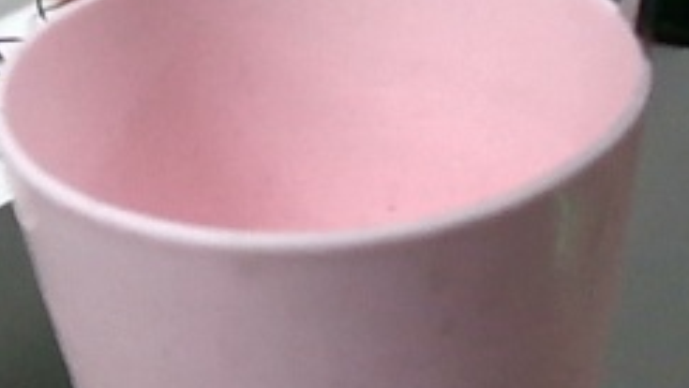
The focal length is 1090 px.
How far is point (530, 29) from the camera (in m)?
0.140
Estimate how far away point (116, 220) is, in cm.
8.8
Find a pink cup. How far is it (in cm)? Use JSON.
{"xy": [322, 181], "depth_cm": 15.0}
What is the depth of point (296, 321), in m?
0.089
